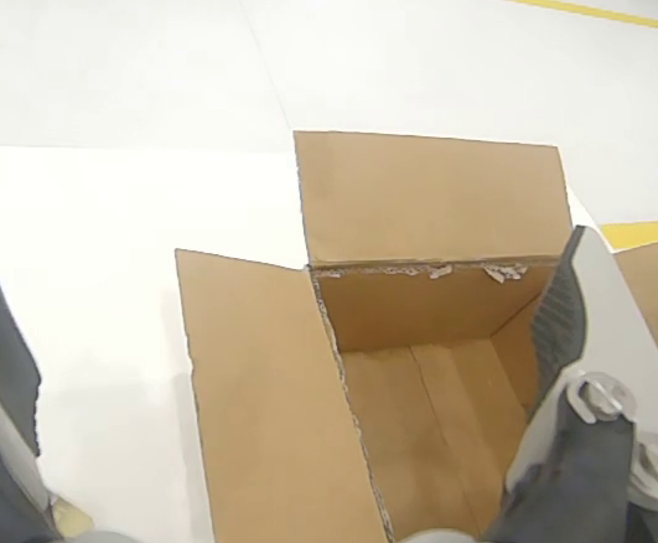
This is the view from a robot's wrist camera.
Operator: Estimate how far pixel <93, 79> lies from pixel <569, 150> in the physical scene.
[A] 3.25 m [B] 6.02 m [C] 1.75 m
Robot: [C] 1.75 m
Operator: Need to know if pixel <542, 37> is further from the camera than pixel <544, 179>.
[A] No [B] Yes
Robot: [B] Yes
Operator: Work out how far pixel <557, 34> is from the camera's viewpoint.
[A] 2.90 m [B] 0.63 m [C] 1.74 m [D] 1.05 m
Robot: [A] 2.90 m
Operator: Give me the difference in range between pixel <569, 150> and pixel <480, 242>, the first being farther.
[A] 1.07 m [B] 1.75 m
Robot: [B] 1.75 m
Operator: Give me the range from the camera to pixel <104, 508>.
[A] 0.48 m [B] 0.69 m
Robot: [A] 0.48 m
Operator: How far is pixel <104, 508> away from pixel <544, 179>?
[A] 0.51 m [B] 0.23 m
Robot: [A] 0.51 m
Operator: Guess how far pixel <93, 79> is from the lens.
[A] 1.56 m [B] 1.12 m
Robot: [A] 1.56 m
